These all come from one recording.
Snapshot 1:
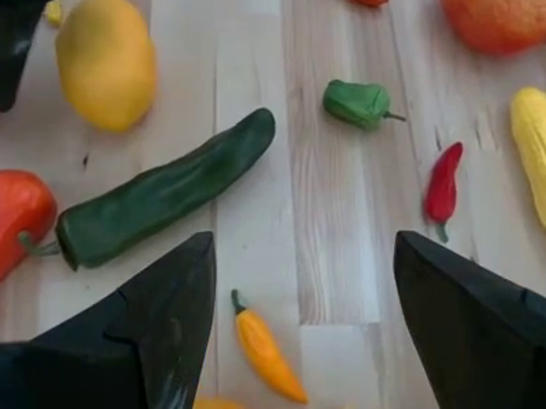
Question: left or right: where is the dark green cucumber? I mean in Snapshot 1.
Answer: left

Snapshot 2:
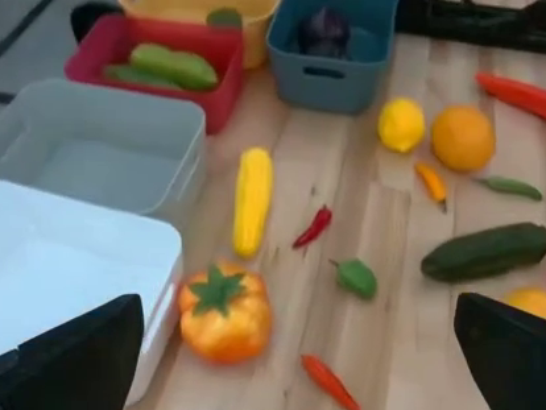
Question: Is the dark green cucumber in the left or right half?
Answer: right

